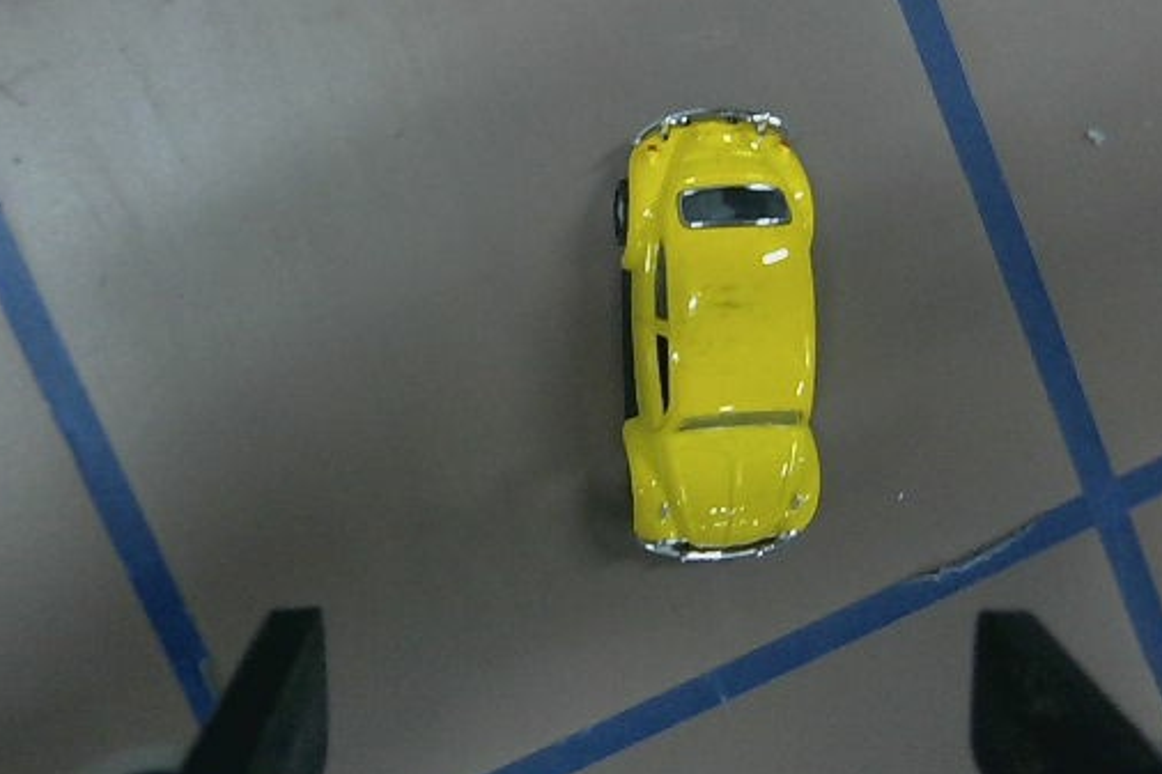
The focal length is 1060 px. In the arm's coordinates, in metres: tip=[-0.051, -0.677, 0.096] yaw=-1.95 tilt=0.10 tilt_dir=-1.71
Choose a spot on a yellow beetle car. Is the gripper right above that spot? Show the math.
Yellow beetle car: at (713, 203)
Where the gripper would land: (567, 455)
Error right in the image ≈ 0.033 m
Error up in the image ≈ 0.061 m
Image right, in the arm's axes = (cos(yaw), sin(yaw)) = (cos(-1.95), sin(-1.95)) = (-0.370, -0.929)
Image up, in the arm's axes = (-sin(yaw), cos(yaw)) = (0.929, -0.370)
Move = error right × image right + error up × image up = 0.033 × (-0.370, -0.929) + 0.061 × (0.929, -0.370) = (0.044, -0.053) m
Target = tip + move = (-0.051, -0.677) + (0.044, -0.053) = (-0.007, -0.730) m
Length of the move = √(0.044² + (-0.053)²) = 0.069 m
Lined up (within 0.02 m)? 0.069 ≥ 0.02, so no
